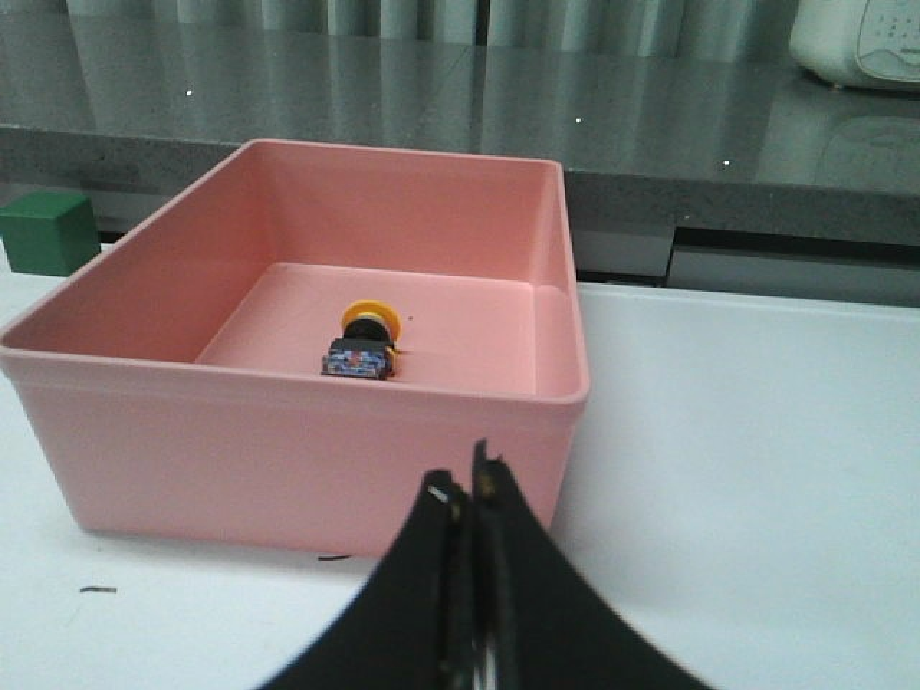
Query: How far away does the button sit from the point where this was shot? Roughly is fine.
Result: 0.43 m.
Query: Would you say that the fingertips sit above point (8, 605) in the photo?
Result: Yes.
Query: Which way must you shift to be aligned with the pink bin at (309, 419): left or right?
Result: Left.
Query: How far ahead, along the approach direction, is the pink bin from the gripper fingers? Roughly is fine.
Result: 0.16 m.
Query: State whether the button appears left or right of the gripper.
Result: Left.
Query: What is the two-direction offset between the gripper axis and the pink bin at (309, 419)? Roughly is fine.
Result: 0.06 m left; 0.06 m down.
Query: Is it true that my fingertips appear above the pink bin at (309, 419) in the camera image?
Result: No.
